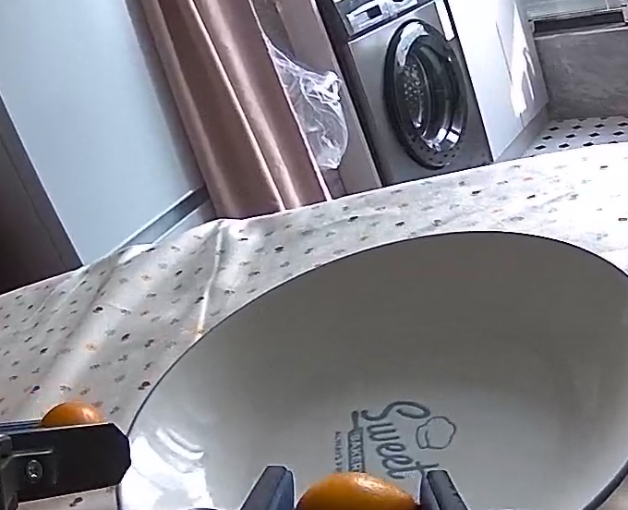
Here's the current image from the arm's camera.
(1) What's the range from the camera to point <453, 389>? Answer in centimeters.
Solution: 27.2 cm.
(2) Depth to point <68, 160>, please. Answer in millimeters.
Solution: 1102 mm.
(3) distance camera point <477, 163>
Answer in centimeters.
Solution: 212.9 cm.
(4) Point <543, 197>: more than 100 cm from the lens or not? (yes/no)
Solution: No.
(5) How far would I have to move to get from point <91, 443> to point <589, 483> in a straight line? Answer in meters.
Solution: 0.135 m.
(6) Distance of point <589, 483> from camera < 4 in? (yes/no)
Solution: No.
